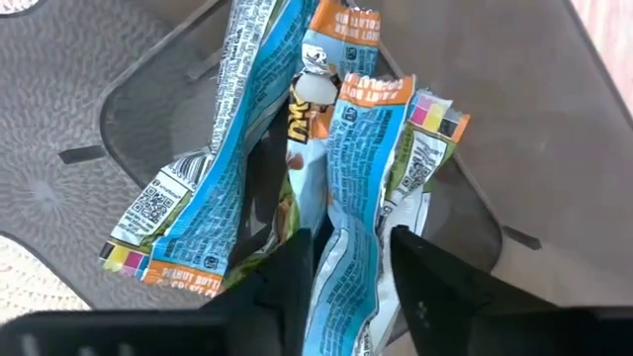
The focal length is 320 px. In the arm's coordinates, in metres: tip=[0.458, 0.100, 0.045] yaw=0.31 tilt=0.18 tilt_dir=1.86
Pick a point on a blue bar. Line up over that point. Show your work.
Blue bar: at (348, 246)
Spot straight below the gripper: (348, 237)
Gap right in the picture ≈ -0.001 m
Gap up in the picture ≈ 0.001 m
Picture right, in the arm's axes = (cos(yaw), sin(yaw)) = (cos(0.31), sin(0.31)) = (0.952, 0.305)
Picture up, in the arm's axes = (-sin(yaw), cos(yaw)) = (-0.305, 0.952)
Move = gap right * picture right + gap up * picture up = -0.001 * (0.952, 0.305) + 0.001 * (-0.305, 0.952) = (-0.001, 0.001) m
Goal = tip + move = (0.458, 0.100) + (-0.001, 0.001) = (0.457, 0.101) m
Distance to move = sqrt((-0.001)^2 + 0.001^2) = 0.001 m
Already lined up (within 0.02 m)? 0.001 < 0.02, so yes
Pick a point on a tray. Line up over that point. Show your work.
Tray: at (148, 109)
Spot straight below the gripper: (348, 237)
Gap right in the picture ≈ -0.084 m
Gap up in the picture ≈ 0.045 m
Picture right, in the arm's axes = (cos(yaw), sin(yaw)) = (cos(0.31), sin(0.31)) = (0.952, 0.305)
Picture up, in the arm's axes = (-sin(yaw), cos(yaw)) = (-0.305, 0.952)
Move = gap right * picture right + gap up * picture up = -0.084 * (0.952, 0.305) + 0.045 * (-0.305, 0.952) = (-0.094, 0.017) m
Goal = tip + move = (0.458, 0.100) + (-0.094, 0.017) = (0.364, 0.117) m
Distance to move = sqrt((-0.094)^2 + 0.017^2) = 0.096 m
Already lined up (within 0.02 m)? 0.096 >= 0.02, so no
